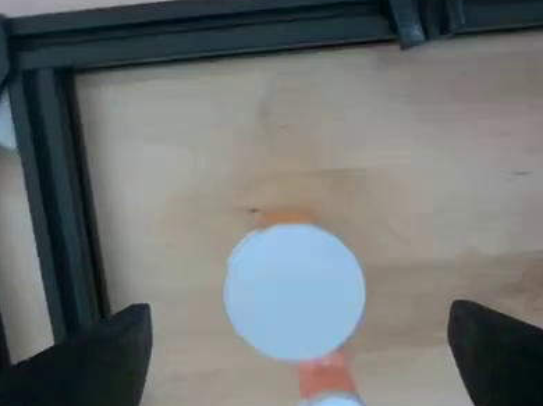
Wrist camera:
### Suppose you drive the end effector forward by 2.1 cm. Would you still come up short of the white round cap seen at column 293, row 284? True or false?
True

